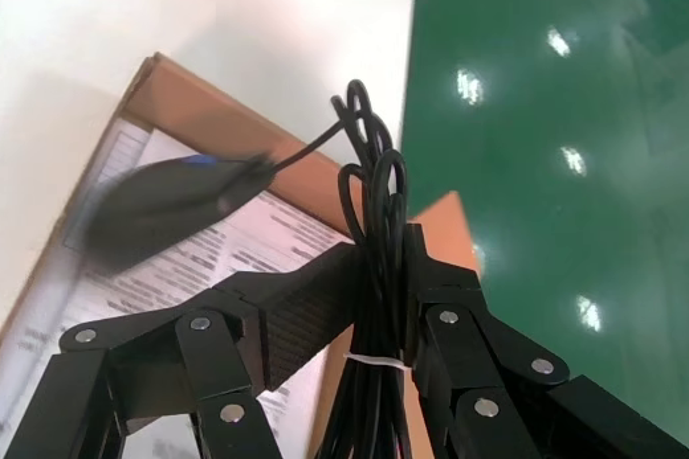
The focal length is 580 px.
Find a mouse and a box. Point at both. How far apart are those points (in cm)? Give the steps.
Mouse: at (179, 193), depth ~ 26.5 cm
Box: at (172, 103), depth ~ 27.2 cm
Gap in the image plane ~ 4.3 cm
Depth gap = 27.2 - 26.5 = 0.7 cm
Straight-line distance = sqrt(gap in the image plane**2 + depth gap**2) = sqrt(4.3**2 + 0.7**2) = 4.4 cm
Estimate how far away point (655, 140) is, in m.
2.49
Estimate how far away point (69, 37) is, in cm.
28.9
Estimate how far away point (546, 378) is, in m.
0.10
